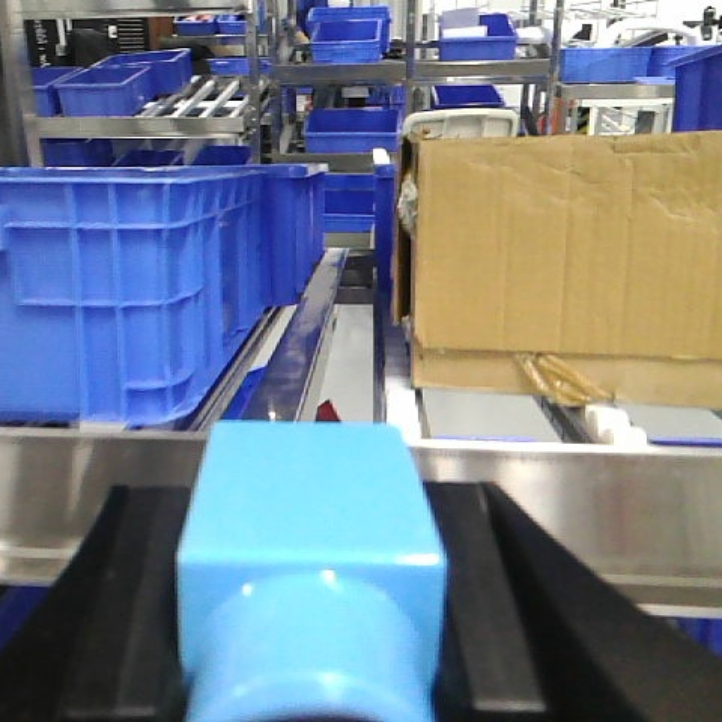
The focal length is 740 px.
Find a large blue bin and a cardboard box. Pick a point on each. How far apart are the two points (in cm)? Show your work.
Large blue bin: at (41, 294), depth ≈ 47.7 cm
Cardboard box: at (617, 256), depth ≈ 52.9 cm
Difference in the image plane ≈ 39.0 cm
Depth difference = 52.9 - 47.7 = 5.2 cm
Distance = √(difference in the image plane² + depth difference²) = √(39.0² + 5.2²) = 39.3 cm
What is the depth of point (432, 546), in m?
0.086
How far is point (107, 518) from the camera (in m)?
0.102
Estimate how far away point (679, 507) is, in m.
0.398
